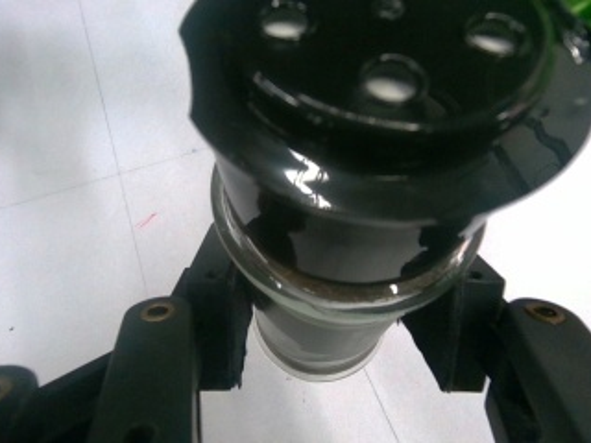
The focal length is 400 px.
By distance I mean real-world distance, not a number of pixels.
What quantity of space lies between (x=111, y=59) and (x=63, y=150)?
89mm

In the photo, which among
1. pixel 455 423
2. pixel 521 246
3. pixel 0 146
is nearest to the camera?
pixel 455 423

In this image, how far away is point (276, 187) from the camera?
0.04m

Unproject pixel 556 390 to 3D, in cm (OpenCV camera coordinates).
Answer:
(3.4, 2.2, 5.3)

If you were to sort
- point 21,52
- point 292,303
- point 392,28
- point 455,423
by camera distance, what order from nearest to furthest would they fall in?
point 392,28 → point 292,303 → point 455,423 → point 21,52

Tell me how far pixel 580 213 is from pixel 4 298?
1.100 ft

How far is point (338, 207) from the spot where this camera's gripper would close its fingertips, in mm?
69

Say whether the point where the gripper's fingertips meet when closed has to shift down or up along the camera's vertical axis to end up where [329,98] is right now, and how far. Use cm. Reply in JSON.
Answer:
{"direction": "up", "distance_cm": 1.9}

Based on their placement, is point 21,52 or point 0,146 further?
point 21,52

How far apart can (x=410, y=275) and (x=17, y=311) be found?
22.4cm

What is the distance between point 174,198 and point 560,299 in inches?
8.93

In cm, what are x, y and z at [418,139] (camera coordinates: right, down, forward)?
(1.2, -0.8, 4.0)

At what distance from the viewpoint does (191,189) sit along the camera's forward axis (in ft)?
0.82

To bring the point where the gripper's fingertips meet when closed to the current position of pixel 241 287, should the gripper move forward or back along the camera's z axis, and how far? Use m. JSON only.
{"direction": "back", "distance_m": 0.030}

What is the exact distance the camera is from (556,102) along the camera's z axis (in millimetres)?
46

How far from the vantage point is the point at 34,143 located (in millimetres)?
263

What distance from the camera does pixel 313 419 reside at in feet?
0.61

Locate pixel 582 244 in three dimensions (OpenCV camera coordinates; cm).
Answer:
(16.7, 1.3, 23.5)

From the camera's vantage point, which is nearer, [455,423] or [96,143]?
[455,423]

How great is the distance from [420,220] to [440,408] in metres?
0.18

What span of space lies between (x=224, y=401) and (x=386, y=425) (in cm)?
7.7

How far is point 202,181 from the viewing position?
0.826 feet

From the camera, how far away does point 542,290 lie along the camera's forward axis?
0.22 m

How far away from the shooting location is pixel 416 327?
0.09 meters

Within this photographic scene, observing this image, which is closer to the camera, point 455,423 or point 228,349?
point 228,349

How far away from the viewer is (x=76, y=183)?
249 millimetres

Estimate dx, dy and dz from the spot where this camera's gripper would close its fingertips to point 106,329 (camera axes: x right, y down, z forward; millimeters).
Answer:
(-105, 50, 93)
